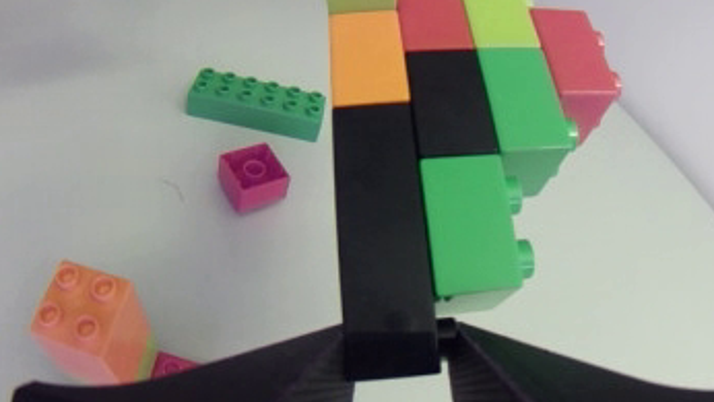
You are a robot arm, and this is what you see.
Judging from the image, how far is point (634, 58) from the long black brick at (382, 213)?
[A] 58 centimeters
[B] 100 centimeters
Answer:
A
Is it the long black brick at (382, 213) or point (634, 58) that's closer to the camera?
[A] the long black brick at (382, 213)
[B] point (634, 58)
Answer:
A
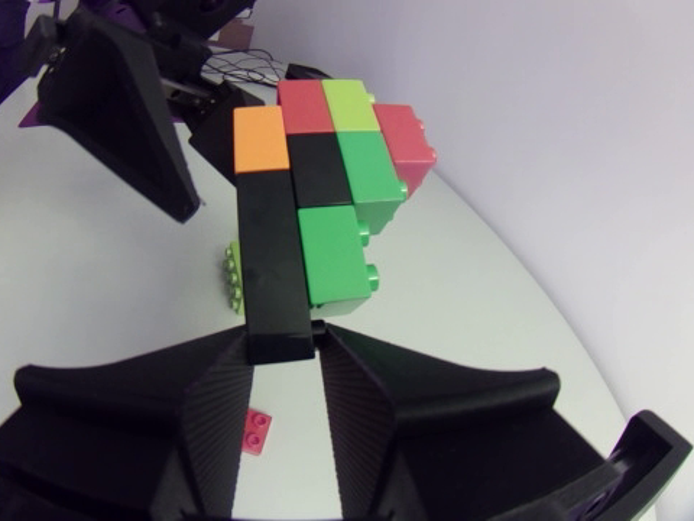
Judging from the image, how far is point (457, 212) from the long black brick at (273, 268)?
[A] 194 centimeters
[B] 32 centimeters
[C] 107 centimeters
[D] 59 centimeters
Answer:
D
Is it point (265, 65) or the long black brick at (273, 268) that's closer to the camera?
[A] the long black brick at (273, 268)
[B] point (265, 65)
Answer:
A
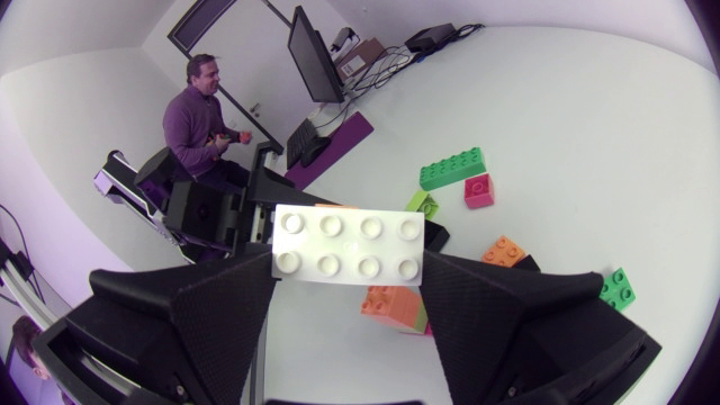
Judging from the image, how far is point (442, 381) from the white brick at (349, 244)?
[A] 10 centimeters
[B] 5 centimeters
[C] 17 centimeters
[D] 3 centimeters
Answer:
C
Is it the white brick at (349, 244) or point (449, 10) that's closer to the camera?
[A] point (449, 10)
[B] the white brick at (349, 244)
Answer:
B
